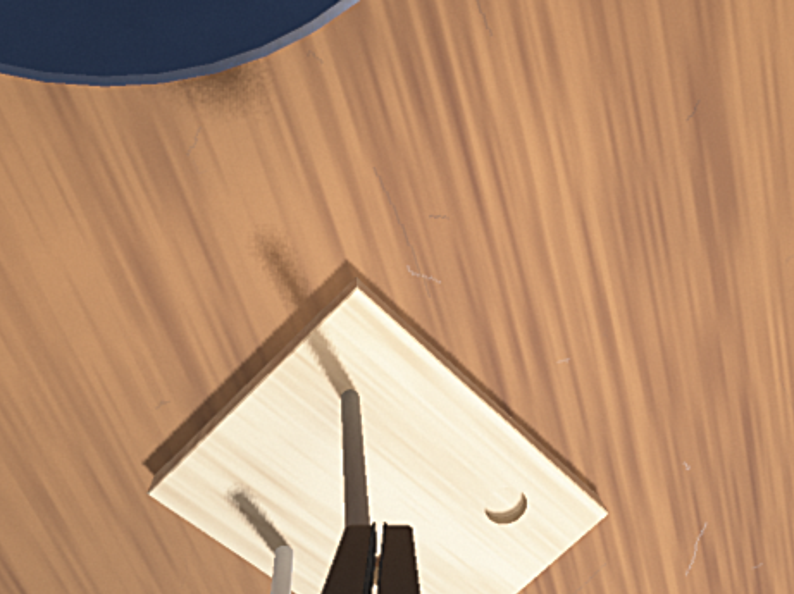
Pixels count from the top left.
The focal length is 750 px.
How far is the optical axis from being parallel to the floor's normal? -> 20 deg
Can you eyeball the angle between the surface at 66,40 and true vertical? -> 30 deg
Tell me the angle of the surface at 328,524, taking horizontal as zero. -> 0 deg
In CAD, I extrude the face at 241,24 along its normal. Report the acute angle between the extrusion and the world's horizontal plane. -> 30 deg
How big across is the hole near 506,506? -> 0.5 in
